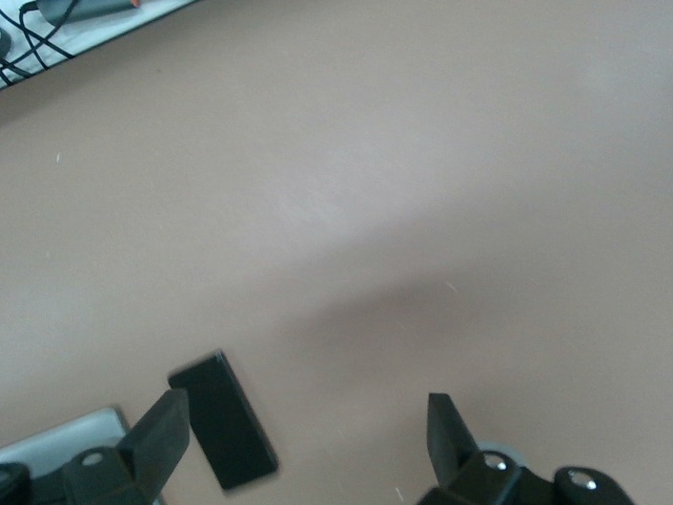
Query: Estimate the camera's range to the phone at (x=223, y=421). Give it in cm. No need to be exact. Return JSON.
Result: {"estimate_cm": 47}
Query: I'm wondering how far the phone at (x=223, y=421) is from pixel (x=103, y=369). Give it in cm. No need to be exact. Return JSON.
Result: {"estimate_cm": 15}
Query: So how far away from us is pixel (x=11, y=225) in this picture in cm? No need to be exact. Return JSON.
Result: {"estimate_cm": 47}
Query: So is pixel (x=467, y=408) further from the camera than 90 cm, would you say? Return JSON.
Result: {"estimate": false}
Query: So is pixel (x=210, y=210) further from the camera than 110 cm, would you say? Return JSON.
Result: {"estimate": false}
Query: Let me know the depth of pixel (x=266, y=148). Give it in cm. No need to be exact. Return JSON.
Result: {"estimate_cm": 44}
